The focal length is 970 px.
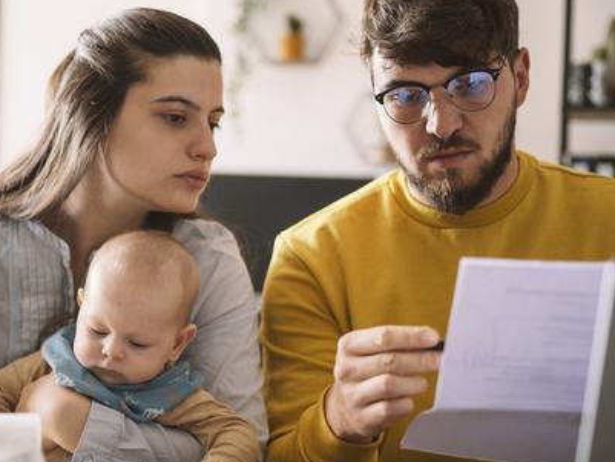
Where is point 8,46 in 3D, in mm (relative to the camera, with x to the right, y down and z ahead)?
(-1229, -756, 3969)

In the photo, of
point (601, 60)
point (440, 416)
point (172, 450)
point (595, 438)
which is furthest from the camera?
point (601, 60)

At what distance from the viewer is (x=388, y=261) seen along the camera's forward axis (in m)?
1.54

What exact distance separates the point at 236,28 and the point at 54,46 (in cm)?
89

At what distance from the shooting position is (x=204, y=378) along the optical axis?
147cm

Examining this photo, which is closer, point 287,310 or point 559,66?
point 287,310

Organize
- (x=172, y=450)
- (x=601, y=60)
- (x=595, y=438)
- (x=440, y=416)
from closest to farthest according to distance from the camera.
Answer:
(x=595, y=438) → (x=440, y=416) → (x=172, y=450) → (x=601, y=60)

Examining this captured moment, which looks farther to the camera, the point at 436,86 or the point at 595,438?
the point at 436,86

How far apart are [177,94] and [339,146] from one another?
204cm

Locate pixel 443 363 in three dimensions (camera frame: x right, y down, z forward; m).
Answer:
(0.11, 0.11, 0.80)

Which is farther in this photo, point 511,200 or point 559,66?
point 559,66

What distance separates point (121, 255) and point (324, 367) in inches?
13.9

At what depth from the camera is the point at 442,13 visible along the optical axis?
145 centimetres

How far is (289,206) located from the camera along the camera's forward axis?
8.29 feet

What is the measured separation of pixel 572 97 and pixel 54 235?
2.12 m

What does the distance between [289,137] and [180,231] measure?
1.96 m

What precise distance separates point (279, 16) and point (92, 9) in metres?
0.84

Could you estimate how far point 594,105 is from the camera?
3.11 meters

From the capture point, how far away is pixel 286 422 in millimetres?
1483

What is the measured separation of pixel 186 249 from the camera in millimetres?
1527

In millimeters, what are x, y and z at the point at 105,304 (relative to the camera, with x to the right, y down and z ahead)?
(-284, 103, 1343)

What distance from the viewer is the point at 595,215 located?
1558 millimetres

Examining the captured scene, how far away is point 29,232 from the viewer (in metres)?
1.49
